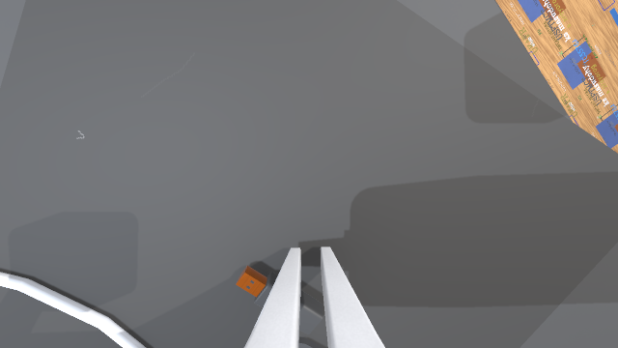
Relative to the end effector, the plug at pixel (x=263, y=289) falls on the left.
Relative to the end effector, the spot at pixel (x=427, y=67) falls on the right.
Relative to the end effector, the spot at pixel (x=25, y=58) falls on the left.
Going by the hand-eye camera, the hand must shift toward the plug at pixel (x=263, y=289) down.
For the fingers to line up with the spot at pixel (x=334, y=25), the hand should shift 0.4 inches right.
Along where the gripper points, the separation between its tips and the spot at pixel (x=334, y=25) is 0.2 inches.
